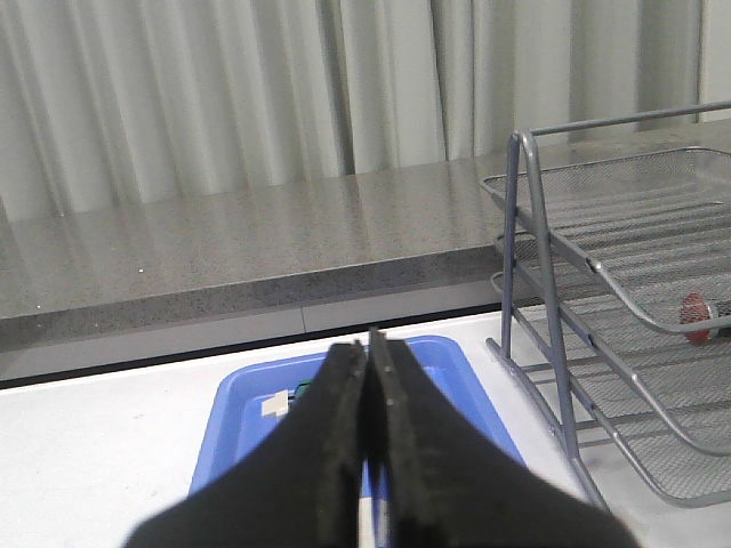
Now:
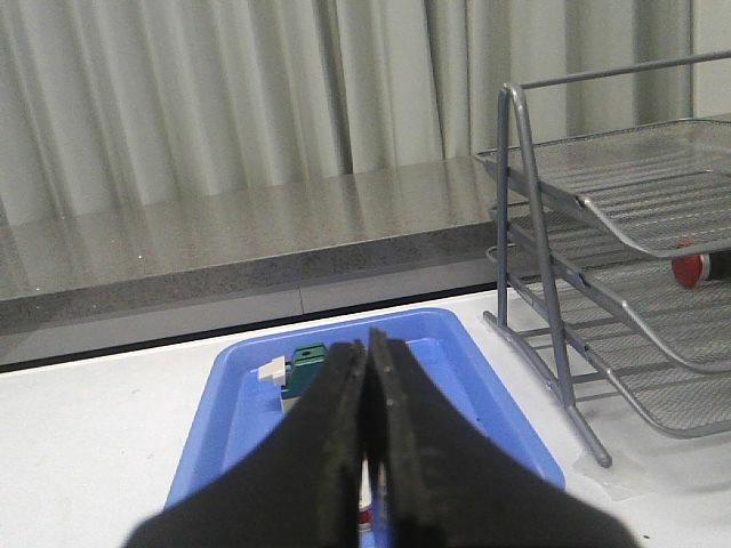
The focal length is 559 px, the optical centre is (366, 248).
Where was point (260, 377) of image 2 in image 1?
[264, 413]
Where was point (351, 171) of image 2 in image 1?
[352, 172]
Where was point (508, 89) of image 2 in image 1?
[519, 136]
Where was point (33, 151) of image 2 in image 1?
[31, 147]
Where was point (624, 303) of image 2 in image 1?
[633, 376]
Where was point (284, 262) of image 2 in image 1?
[287, 282]
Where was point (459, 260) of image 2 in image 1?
[462, 282]
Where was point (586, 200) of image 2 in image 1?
[598, 265]
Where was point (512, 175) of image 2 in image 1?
[520, 216]
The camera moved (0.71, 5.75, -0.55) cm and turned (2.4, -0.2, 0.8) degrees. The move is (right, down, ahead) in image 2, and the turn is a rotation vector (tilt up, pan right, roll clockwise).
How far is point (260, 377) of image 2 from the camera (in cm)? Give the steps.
Match in image 1: (264, 413)
Lens distortion: small
With the camera's turn undone = (264, 413) rotated by (-2.4, 0.2, -0.8) degrees = (267, 440)
Disparity in y = 440 - 377 = 63 px
Pixels from centre = 440 - 248 = 192 px
Depth = (focal length · move down - pixels from centre · move ahead) / disparity = (559 · 5.75 - 192 · (-0.55)) / 63 = (3214.25 - (-105.6)) / 63 = 3319.85 / 63 = 52.7 cm
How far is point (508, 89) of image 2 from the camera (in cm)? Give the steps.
Match in image 1: (519, 136)
Lens distortion: small
With the camera's turn undone = (519, 136) rotated by (-2.4, 0.2, -0.8) degrees = (519, 158)
Disparity in y = 158 - 89 = 69 px
Pixels from centre = 158 - 248 = -90 px
Depth = (focal length · move down - pixels from centre · move ahead) / disparity = (559 · 5.75 - (-90) · (-0.55)) / 69 = (3214.25 - 49.5) / 69 = 3164.75 / 69 = 45.9 cm
